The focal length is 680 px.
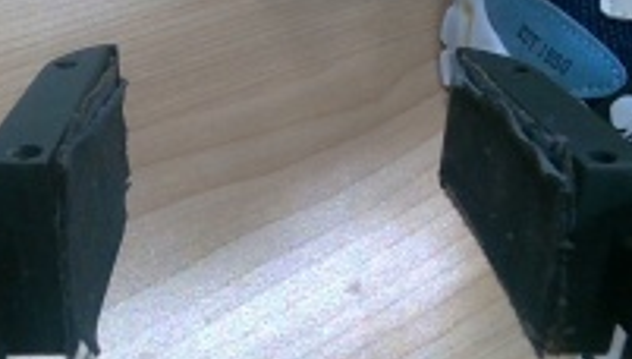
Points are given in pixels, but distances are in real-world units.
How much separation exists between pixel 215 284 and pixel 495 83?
3.79 inches

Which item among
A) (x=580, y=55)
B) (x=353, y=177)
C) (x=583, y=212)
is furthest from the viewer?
(x=353, y=177)

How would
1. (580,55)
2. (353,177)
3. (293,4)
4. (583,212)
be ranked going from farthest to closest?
(293,4), (353,177), (580,55), (583,212)

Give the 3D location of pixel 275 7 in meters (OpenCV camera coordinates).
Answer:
(-0.014, -0.057, 0.224)

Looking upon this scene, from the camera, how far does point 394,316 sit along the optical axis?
179 millimetres

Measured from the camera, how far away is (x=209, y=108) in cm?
19.8

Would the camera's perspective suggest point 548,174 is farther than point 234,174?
No

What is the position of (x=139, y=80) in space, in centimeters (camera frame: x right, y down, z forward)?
(-5.3, -2.9, 19.7)

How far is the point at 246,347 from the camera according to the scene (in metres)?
0.17

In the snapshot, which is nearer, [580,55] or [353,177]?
[580,55]

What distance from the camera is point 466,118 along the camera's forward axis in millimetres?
107

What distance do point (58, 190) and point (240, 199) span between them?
11.1 cm

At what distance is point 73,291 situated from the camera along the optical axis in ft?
0.26

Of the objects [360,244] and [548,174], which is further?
[360,244]

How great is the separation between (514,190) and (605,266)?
1.5 cm

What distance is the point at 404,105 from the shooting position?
0.21 m

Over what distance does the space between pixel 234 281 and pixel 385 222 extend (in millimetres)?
46

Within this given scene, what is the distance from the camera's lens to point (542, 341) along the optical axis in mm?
90

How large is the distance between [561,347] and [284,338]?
3.50 inches

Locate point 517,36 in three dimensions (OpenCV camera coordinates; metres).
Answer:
(0.056, -0.040, 0.194)

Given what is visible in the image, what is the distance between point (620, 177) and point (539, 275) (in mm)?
16

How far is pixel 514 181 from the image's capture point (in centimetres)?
9.4

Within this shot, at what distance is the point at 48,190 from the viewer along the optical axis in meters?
0.07
